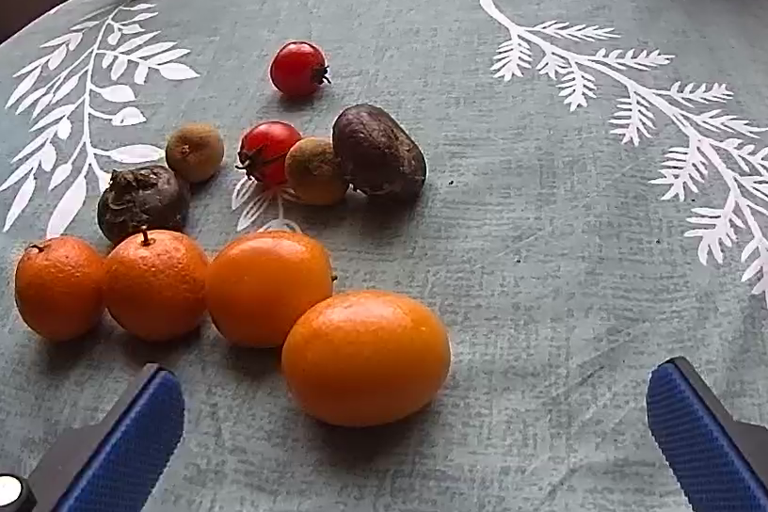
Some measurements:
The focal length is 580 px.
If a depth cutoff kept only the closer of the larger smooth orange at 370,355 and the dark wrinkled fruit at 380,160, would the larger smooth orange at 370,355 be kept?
Yes.
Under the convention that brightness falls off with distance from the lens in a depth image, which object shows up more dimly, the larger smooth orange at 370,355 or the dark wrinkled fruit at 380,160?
The dark wrinkled fruit.
